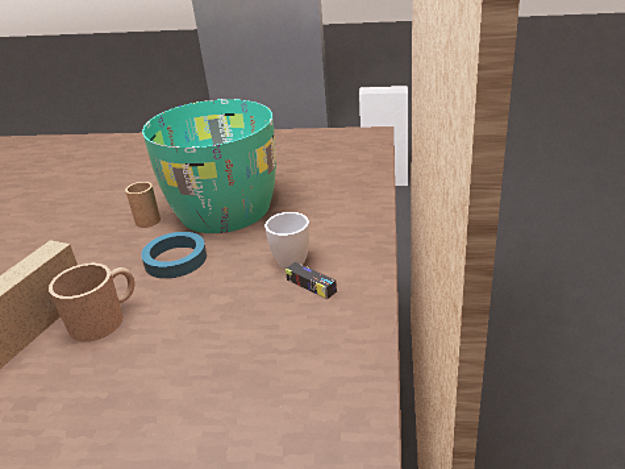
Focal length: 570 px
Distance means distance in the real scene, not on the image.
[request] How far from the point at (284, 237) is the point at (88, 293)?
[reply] about 282 millimeters
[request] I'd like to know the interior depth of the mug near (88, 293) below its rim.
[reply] about 78 millimeters
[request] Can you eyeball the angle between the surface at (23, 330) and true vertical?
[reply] about 0 deg
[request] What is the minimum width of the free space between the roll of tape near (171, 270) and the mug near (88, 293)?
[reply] about 58 millimeters
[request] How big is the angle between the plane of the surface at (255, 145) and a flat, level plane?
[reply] about 89 deg
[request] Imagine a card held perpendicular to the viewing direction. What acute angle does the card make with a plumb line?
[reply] about 33 deg
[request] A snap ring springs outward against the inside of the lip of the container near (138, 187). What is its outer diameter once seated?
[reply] about 40 millimeters
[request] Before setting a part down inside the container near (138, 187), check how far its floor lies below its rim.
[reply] about 68 millimeters
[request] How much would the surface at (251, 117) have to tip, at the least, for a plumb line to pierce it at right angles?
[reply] about 89 deg
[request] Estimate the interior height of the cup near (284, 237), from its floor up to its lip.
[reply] about 71 millimeters
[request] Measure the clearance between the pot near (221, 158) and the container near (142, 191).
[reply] about 15 millimeters
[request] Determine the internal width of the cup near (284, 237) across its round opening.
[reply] about 63 millimeters
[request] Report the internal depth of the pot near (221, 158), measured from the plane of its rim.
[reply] about 176 millimeters
